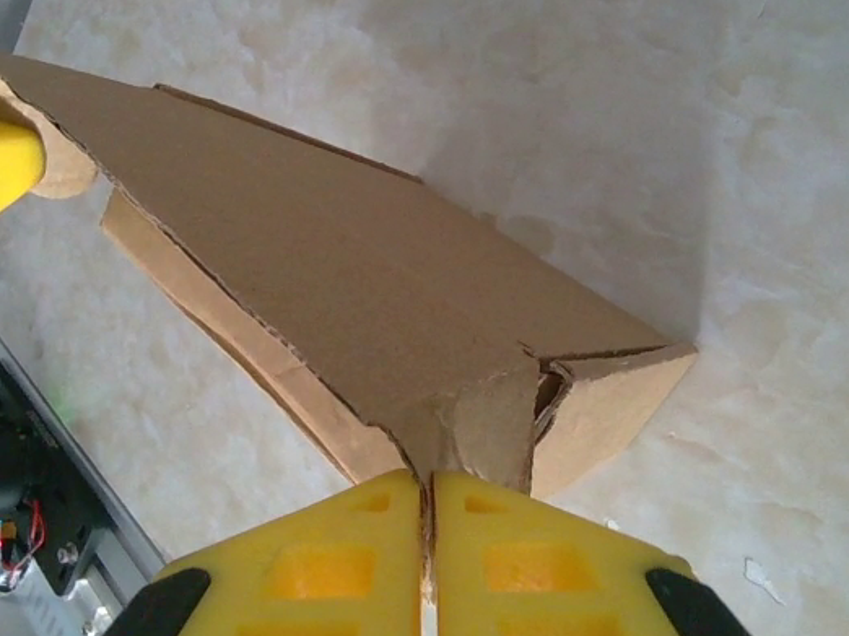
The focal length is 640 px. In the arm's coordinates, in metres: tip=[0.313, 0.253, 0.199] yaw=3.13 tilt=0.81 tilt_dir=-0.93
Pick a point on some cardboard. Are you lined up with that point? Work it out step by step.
Cardboard: at (248, 244)
Spot straight below the gripper: (512, 474)
Gap right in the picture ≈ -0.033 m
Gap up in the picture ≈ 0.041 m
Picture right, in the arm's axes = (cos(yaw), sin(yaw)) = (cos(3.13), sin(3.13)) = (-1.000, 0.012)
Picture up, in the arm's axes = (-sin(yaw), cos(yaw)) = (-0.012, -1.000)
Move = gap right × picture right + gap up × picture up = -0.033 × (-1.000, 0.012) + 0.041 × (-0.012, -1.000) = (0.033, -0.041) m
Target = tip + move = (0.313, 0.253) + (0.033, -0.041) = (0.346, 0.212) m
Distance to move = √(0.033² + (-0.041)²) = 0.053 m
Lined up (within 0.02 m)? 0.053 ≥ 0.02, so no
